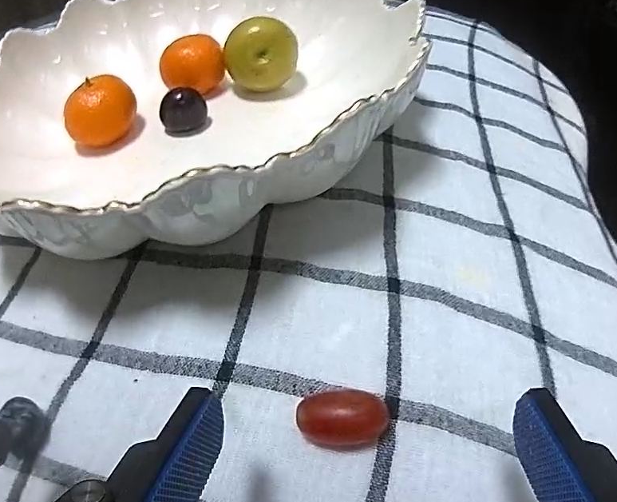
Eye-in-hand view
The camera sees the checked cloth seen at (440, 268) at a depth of 8 in.
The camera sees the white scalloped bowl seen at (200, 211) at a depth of 6 in.
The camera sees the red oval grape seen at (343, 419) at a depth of 6 in.
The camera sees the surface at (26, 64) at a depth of 11 in.
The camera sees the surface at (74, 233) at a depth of 6 in.
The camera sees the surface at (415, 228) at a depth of 9 in.
